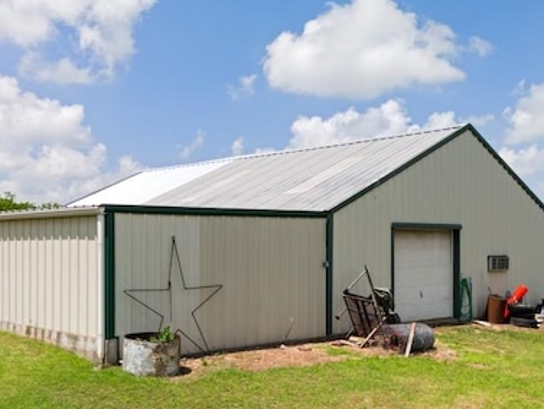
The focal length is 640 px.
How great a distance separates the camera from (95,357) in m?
9.54

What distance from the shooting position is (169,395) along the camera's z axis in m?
7.80

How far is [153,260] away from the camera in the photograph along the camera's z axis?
10.0 metres

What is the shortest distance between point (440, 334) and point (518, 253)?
5673mm

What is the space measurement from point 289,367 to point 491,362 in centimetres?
341

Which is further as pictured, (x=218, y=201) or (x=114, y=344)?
(x=218, y=201)

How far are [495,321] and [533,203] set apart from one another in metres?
4.29

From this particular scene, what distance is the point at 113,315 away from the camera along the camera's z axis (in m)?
9.47

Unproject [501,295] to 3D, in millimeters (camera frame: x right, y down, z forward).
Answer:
(6113, 2452, 17371)

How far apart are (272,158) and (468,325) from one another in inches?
308

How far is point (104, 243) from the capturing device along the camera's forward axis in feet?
30.9

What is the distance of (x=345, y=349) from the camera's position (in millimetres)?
11434

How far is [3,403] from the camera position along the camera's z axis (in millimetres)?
7082

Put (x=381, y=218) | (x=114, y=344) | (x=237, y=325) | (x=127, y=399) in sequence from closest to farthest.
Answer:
(x=127, y=399)
(x=114, y=344)
(x=237, y=325)
(x=381, y=218)

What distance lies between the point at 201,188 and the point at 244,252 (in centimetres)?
752

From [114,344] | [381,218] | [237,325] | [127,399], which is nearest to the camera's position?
[127,399]

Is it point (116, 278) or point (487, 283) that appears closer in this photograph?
point (116, 278)

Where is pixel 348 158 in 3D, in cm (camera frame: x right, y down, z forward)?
(197, -118, 1683)

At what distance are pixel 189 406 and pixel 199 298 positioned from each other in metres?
3.36

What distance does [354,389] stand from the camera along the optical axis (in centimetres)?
835

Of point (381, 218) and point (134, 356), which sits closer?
point (134, 356)

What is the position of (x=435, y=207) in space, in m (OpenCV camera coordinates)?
(3.88, 0.09, 15.56)

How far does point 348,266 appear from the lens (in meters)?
13.3
